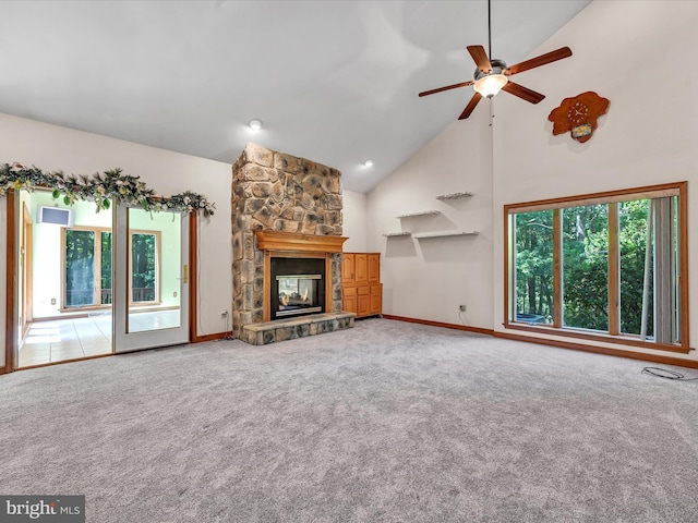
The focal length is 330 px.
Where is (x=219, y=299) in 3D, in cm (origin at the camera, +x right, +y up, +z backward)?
(-202, -59, -518)

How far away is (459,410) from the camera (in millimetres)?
2588

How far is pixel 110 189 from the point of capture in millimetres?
4109

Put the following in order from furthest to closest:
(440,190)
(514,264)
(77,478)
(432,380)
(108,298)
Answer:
(108,298)
(440,190)
(514,264)
(432,380)
(77,478)

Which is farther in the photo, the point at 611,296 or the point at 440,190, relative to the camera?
the point at 440,190

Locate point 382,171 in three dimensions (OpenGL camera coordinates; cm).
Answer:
(69, 187, -689)

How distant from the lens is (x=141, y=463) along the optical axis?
1.92 m

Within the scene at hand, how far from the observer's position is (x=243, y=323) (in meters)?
5.08

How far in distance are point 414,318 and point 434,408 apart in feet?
13.0

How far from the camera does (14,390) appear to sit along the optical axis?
3059 mm

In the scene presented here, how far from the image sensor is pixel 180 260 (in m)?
4.84

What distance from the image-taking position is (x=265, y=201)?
525 cm

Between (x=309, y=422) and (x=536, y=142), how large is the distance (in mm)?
4808

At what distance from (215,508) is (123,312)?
365 cm

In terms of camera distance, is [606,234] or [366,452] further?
[606,234]

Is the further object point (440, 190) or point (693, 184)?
point (440, 190)

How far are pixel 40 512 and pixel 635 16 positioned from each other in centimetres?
695

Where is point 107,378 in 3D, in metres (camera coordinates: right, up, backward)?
(-2.46, -1.19, -3.38)

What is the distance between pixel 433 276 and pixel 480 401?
144 inches

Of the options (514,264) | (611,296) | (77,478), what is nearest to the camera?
(77,478)

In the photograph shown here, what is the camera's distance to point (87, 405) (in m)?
2.73

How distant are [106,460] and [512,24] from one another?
19.7 ft

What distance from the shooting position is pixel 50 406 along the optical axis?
2711 mm
